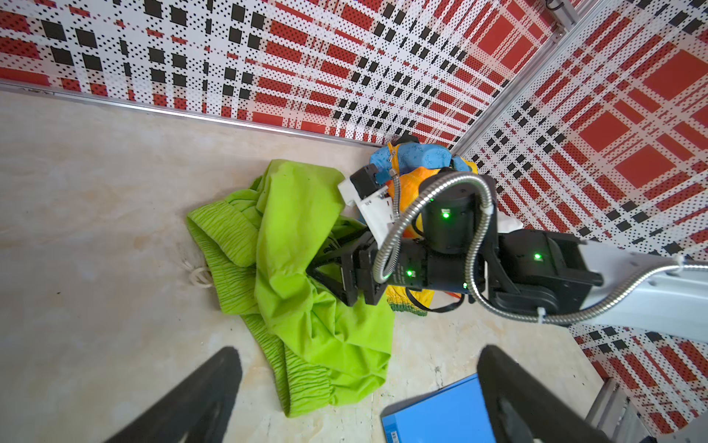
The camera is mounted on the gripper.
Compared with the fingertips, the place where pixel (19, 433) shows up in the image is lower.
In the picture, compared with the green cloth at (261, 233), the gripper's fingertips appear lower.
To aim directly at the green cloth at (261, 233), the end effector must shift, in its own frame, down.
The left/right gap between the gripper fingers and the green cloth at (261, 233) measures 10.5 centimeters to the left.
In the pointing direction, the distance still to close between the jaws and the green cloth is 18.3 centimeters.
